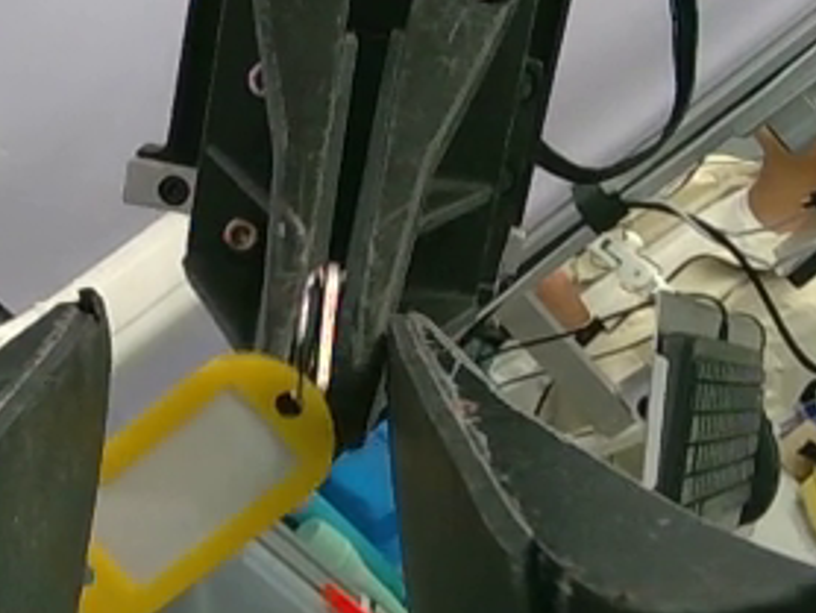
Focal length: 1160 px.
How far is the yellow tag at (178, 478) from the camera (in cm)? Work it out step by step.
Real size ≈ 2.1 cm
Edges: (135, 420), (235, 553)
Size in the image = √((235 − 135)² + (553 − 420)²) = 166 px
Depth = focal length × real size ÷ size in the image = 1160 × 2.1 ÷ 166 = 14.7 cm
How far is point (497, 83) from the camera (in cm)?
20.8
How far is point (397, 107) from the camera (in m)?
0.172
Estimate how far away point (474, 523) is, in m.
0.081
